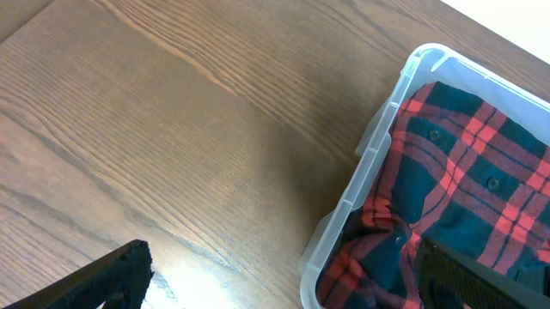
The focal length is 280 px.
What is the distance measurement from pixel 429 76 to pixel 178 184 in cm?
30.8

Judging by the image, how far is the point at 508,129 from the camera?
280 millimetres

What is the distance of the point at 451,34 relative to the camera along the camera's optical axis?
451 mm

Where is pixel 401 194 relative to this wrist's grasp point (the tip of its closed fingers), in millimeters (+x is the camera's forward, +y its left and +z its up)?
(153, -113, -1)

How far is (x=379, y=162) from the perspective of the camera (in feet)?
0.851

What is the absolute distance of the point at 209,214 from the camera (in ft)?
1.103

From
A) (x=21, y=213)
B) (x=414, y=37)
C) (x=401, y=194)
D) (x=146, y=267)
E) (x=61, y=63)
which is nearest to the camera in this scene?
(x=146, y=267)

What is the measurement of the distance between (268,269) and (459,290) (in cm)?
28.2

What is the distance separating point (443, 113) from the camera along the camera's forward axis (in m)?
0.288

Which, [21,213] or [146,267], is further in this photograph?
[21,213]

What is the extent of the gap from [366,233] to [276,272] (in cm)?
13.5

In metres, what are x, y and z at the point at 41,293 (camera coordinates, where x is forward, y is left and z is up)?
(0.062, 0.052, -0.031)

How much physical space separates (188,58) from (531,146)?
0.414m

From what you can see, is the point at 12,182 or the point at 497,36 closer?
the point at 12,182

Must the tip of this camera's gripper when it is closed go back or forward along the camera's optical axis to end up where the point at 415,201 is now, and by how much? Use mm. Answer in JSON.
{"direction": "forward", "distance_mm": 156}

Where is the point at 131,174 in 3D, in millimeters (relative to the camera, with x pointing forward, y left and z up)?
(338, 177, -24)

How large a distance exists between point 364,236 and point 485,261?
12.6 centimetres

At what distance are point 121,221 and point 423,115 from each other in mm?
357

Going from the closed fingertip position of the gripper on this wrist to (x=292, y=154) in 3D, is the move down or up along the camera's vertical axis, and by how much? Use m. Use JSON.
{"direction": "up", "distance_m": 0.035}

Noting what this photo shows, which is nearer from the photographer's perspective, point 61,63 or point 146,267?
point 146,267

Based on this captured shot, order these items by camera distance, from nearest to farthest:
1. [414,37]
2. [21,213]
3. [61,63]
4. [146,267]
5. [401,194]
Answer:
[146,267], [401,194], [21,213], [61,63], [414,37]

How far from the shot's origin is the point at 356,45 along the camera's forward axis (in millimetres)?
425

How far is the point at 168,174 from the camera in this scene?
34.3 cm

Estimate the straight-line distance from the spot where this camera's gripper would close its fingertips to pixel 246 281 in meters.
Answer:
0.254

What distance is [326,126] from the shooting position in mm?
383

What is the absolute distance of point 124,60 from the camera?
37.6 centimetres

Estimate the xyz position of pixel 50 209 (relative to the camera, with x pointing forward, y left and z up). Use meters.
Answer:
(0.319, 0.262, -0.062)
